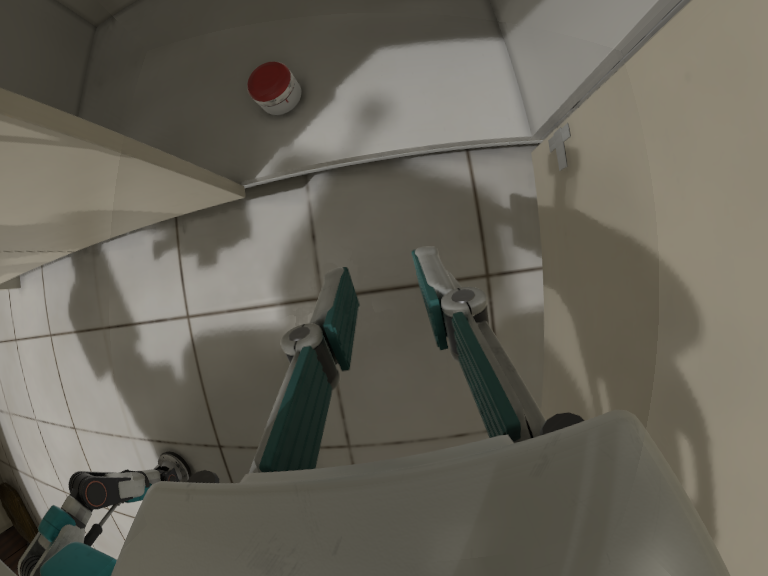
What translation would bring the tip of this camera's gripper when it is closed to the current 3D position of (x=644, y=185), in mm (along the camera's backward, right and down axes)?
(-27, 189, -78)

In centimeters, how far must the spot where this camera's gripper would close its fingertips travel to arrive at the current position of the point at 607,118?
24.4

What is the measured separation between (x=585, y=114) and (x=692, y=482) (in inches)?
12.41

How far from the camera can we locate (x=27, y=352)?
0.73m

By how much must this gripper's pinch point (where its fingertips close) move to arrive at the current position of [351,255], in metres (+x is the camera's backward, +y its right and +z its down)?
(-0.443, -0.058, -0.060)

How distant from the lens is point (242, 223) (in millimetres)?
629

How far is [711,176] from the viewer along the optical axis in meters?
0.13

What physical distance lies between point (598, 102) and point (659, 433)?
27.4 centimetres

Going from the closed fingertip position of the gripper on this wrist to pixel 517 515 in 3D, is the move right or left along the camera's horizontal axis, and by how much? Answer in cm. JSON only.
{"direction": "right", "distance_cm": 1.7}

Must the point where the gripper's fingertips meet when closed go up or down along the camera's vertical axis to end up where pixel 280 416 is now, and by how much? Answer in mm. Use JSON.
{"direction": "down", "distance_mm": 34}

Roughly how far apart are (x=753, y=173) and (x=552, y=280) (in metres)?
0.32

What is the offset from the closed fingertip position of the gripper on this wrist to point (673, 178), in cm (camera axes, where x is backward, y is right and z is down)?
(0.8, 18.7, -7.4)

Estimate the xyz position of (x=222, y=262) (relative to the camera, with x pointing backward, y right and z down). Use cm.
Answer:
(-63.7, -31.7, -5.0)

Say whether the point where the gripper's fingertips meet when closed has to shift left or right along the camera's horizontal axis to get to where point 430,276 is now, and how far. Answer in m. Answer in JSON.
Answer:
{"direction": "right", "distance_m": 0.019}

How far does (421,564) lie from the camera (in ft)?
0.11

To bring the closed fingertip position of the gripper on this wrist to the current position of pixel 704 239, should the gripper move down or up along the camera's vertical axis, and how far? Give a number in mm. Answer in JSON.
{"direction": "up", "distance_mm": 31}

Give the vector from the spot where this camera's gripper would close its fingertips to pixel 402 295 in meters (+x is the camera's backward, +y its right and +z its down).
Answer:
(-0.440, 0.032, 0.010)

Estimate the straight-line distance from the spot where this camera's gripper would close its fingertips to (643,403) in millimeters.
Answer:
222

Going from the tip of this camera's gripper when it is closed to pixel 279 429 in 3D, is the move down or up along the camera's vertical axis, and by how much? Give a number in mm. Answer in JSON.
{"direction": "down", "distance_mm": 36}

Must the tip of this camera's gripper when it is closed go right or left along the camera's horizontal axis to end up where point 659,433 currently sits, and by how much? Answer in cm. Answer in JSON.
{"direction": "right", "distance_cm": 20.0}
